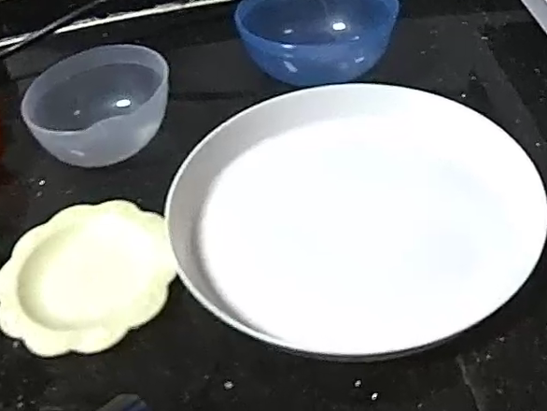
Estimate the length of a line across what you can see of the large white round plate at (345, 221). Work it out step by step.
Real size ≈ 18.2 cm
Edges: (174, 251), (544, 189)
Size in pixels = √((544 - 174)² + (251 - 189)²) = 375 px
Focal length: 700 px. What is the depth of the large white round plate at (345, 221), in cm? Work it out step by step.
Depth = focal length · real size / size in pixels = 700 · 18.2 / 375 = 34.0 cm
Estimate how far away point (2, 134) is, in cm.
40.8
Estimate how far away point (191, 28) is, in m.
0.494
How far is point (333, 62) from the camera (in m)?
0.404
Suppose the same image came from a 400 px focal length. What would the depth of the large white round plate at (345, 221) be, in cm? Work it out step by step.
Depth = focal length · real size / size in pixels = 400 · 18.2 / 375 = 19.4 cm
